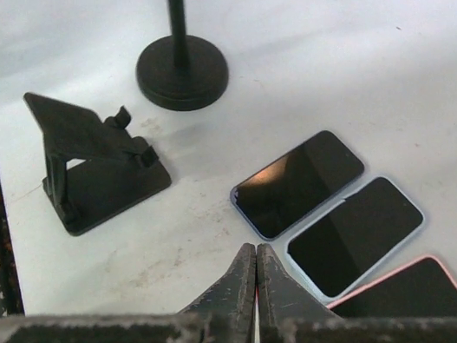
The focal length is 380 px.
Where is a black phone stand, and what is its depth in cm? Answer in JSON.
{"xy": [92, 190], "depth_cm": 38.1}
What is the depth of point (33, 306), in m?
0.335
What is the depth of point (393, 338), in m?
0.033
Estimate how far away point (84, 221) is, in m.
0.367
